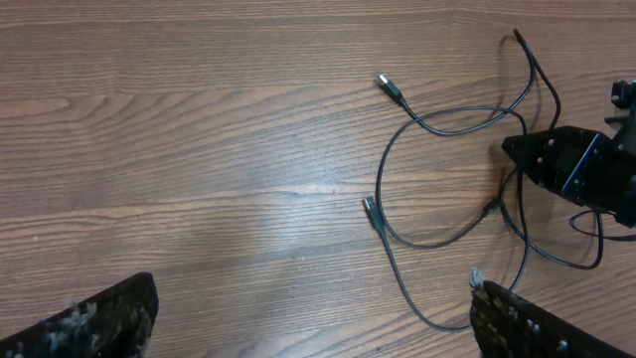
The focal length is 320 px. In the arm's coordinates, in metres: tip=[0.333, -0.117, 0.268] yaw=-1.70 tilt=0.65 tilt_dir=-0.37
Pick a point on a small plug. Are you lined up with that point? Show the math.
Small plug: pixel (390, 89)
Going straight down, the gripper lands at: (273, 249)
Gap right in the image ≈ 0.138 m
Gap up in the image ≈ 0.197 m
Image right, in the arm's axes = (cos(yaw), sin(yaw)) = (cos(-1.70), sin(-1.70)) = (-0.129, -0.992)
Image up, in the arm's axes = (-sin(yaw), cos(yaw)) = (0.992, -0.129)
Move = gap right * image right + gap up * image up = 0.138 * (-0.129, -0.992) + 0.197 * (0.992, -0.129) = (0.178, -0.162) m
New position = tip + move = (0.333, -0.117) + (0.178, -0.162) = (0.511, -0.279) m
Length of the move = sqrt(0.178^2 + (-0.162)^2) = 0.241 m
Lined up (within 0.02 m)? 0.241 >= 0.02, so no
